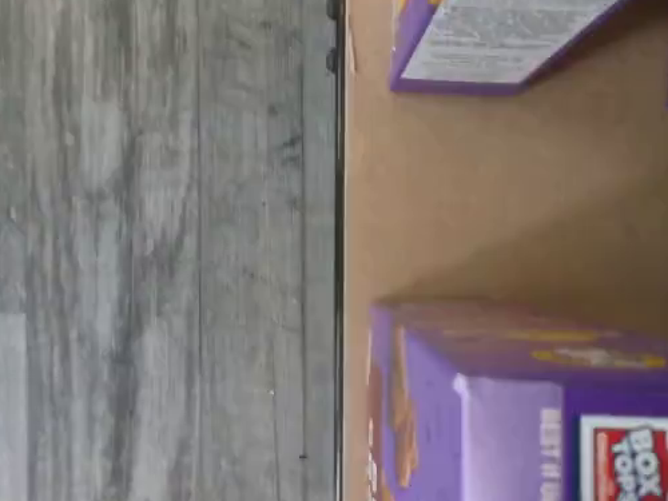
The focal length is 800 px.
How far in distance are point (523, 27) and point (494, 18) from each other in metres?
0.01

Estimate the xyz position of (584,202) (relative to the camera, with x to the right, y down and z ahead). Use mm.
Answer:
(95, -18, 305)

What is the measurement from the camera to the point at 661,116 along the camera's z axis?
305 millimetres

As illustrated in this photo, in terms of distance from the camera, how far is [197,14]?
36.9 cm

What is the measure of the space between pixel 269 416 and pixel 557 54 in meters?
0.21

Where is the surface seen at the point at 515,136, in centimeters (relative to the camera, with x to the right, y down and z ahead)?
(6.8, -4.3, 30.4)

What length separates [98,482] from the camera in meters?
0.36

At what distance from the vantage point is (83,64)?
36.6 cm

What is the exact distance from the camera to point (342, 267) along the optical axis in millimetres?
306

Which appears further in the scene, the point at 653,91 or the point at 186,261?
the point at 186,261

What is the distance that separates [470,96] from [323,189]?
0.09 m

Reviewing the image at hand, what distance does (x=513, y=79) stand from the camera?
0.909 feet

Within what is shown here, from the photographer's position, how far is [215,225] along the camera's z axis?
1.208 feet

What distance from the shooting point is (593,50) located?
304mm

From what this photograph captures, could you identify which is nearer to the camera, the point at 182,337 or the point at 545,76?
the point at 545,76

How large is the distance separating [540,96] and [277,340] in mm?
157

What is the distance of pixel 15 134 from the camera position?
0.36 meters

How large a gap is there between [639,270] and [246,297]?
16.9 cm

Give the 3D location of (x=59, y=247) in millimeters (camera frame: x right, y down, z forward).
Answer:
(-123, -1, 364)

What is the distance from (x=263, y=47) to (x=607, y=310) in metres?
0.19
